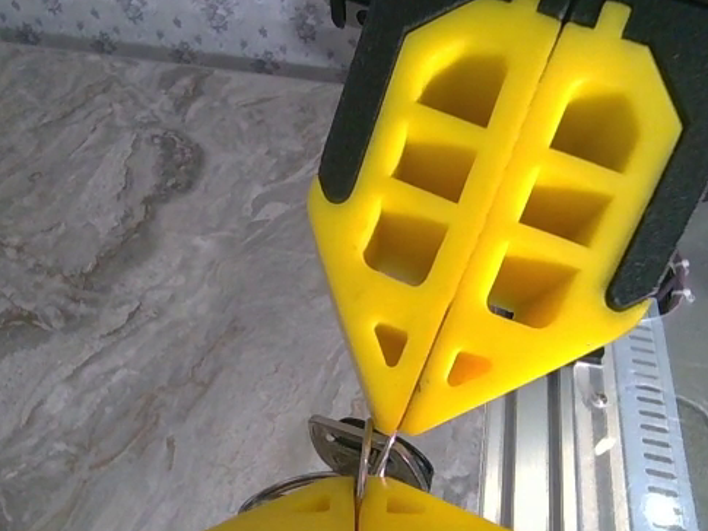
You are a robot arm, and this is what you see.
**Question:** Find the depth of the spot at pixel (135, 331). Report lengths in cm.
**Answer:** 42 cm.

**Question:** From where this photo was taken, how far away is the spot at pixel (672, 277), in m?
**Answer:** 0.47 m.

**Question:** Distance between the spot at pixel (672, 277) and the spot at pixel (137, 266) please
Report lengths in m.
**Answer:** 0.44 m.

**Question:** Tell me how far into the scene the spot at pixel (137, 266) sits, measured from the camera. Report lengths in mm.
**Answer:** 469 mm.

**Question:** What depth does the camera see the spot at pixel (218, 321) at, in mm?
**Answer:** 431 mm.

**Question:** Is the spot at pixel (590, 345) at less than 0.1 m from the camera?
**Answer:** Yes.

